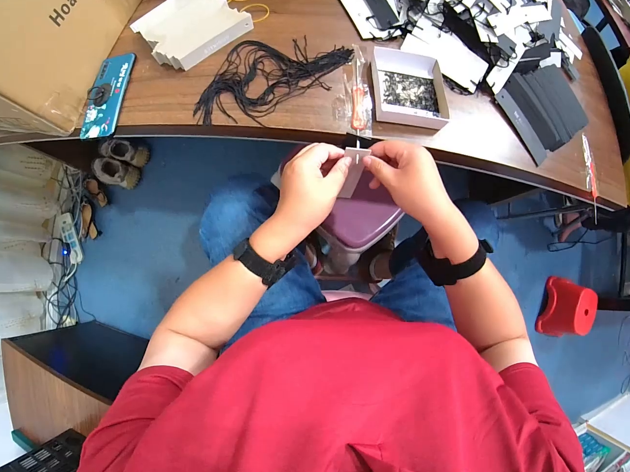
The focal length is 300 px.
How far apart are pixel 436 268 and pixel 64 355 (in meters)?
1.153

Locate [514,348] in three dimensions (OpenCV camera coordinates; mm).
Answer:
(252, 137, 291)

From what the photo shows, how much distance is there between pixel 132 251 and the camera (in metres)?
1.077

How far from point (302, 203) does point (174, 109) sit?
0.226 metres

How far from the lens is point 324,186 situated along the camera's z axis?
339mm

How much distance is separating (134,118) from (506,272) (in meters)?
1.423

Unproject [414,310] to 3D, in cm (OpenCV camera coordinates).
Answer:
(18.5, 13.5, 51.4)

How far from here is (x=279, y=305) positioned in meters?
0.491

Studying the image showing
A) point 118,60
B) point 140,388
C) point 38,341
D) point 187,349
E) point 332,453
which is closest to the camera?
point 332,453

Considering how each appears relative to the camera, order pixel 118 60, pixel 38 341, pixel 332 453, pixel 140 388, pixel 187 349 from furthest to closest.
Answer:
1. pixel 38 341
2. pixel 118 60
3. pixel 187 349
4. pixel 140 388
5. pixel 332 453

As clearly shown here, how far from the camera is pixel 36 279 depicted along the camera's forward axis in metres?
0.813

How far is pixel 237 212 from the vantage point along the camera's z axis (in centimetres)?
47.8

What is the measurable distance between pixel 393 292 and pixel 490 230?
0.831m

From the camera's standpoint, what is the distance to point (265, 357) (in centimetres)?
22.8

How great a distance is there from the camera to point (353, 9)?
0.373 m

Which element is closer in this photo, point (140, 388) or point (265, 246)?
point (140, 388)

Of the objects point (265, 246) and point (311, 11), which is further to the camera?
point (311, 11)

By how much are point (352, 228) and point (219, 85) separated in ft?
1.277

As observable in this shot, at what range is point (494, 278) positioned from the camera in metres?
0.314

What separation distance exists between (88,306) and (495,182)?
1.820 metres

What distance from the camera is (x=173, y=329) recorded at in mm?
312

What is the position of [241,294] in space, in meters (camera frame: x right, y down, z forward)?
(-0.084, 0.070, 0.339)
